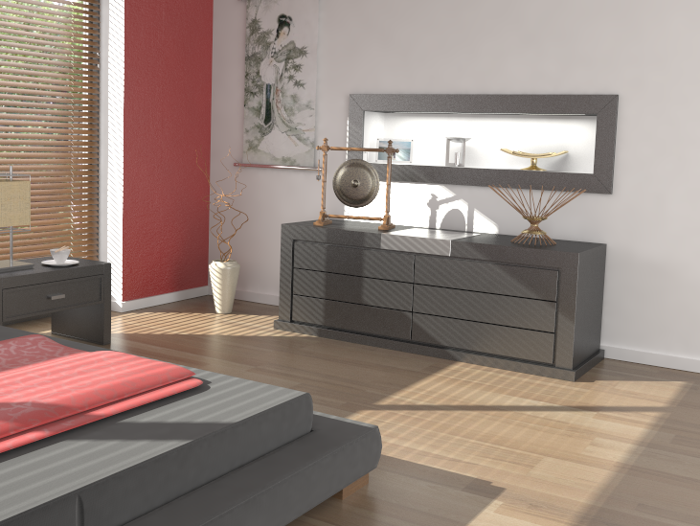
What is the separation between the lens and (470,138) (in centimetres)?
492

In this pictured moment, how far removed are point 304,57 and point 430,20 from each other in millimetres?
877

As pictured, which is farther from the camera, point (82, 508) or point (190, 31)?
point (190, 31)

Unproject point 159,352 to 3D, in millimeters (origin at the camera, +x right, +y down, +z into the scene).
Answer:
(-958, 446, 4286)

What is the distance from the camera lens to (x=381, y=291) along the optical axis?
452cm

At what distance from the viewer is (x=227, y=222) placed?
5731 mm

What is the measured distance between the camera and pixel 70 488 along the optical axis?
1.88 meters

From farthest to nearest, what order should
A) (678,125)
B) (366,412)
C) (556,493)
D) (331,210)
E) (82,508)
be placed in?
(331,210), (678,125), (366,412), (556,493), (82,508)

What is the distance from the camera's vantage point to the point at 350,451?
2.58 metres

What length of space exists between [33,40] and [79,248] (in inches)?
48.6

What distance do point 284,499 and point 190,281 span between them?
358 centimetres

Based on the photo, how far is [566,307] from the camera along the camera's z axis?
4.01 meters

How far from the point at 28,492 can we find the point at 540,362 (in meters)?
2.79

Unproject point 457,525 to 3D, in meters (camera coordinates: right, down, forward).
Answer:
(0.31, 0.75, 2.48)

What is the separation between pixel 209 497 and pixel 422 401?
5.30 ft

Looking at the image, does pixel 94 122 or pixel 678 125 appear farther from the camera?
pixel 94 122

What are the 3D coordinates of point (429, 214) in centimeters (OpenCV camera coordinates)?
(46, -29, 495)

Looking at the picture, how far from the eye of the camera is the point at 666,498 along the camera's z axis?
272 centimetres

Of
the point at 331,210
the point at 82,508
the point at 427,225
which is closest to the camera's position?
the point at 82,508

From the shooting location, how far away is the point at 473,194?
189 inches

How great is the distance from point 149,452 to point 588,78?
321 centimetres

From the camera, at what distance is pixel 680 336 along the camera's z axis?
430 cm

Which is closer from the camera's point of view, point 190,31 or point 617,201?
point 617,201
